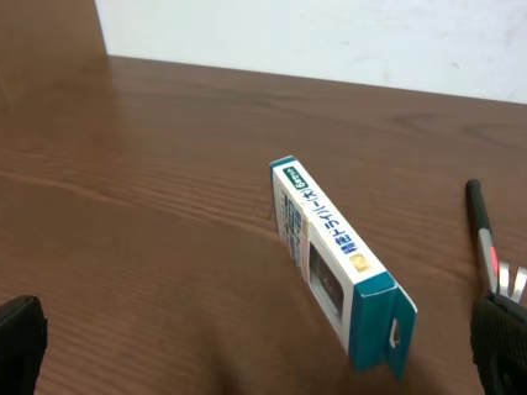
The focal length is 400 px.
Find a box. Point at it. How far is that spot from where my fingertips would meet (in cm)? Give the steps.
Where the fingertips would meet: pixel (268, 315), depth ≈ 9.5 cm
Box: pixel (367, 306), depth ≈ 20.8 cm
Ahead = object depth − fingertip depth = 20.8 − 9.5 = 11.3 cm
Right of the fingertips ≈ 5.0 cm
Down from the fingertips ≈ 3.6 cm
Total distance = √(ahead² + right² + down²) = √(11.3² + 5.0² + 3.6²) = 12.9 cm
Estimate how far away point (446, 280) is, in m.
0.306
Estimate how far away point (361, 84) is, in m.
0.611
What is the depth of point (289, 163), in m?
0.299
